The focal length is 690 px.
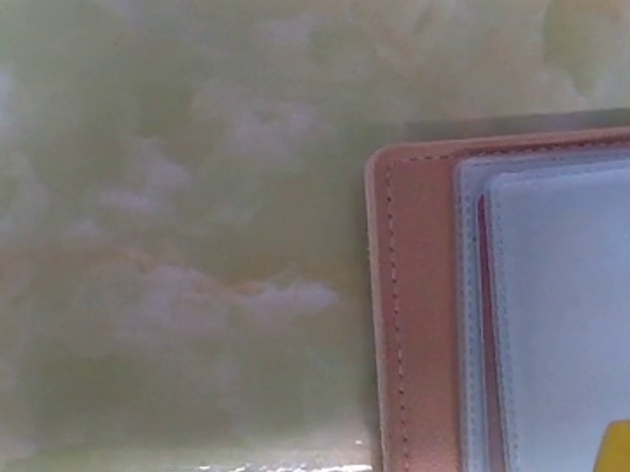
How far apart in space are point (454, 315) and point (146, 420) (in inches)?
2.41

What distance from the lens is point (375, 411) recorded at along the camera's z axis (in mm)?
134

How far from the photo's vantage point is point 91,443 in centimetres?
12.3

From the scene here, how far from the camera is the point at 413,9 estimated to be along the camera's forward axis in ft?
0.42

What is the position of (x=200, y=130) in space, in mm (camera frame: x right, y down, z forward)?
(-21, -19, 122)

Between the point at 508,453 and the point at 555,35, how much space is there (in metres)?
0.08

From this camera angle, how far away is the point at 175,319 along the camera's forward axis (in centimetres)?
12.4

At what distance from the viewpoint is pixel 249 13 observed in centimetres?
12.2

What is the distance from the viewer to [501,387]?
0.14m

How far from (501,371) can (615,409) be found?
0.03 m

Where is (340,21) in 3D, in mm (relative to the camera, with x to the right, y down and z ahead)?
(5, -40, 126)

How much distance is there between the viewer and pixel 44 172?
117 millimetres

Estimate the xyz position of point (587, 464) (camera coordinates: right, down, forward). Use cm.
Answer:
(5.3, 4.5, 14.3)

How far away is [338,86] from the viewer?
127 millimetres

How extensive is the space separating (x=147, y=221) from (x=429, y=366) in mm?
60

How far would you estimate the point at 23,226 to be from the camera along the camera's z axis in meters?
0.12

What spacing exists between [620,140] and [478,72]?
3.2cm

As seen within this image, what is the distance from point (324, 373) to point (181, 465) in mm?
31
